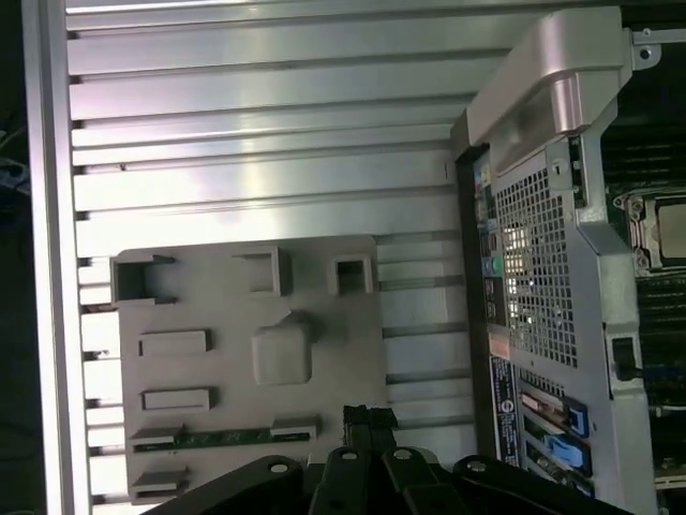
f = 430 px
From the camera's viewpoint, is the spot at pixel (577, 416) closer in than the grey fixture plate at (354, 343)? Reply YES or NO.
YES.
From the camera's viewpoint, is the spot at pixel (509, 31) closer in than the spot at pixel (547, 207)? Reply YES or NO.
NO.
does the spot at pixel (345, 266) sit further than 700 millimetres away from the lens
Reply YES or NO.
NO.
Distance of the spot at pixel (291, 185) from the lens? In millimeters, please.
364 millimetres.
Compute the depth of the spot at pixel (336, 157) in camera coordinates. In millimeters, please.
366 millimetres.
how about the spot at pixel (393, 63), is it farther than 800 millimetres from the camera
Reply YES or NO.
NO.
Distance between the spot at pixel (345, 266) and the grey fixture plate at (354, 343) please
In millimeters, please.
70 millimetres.
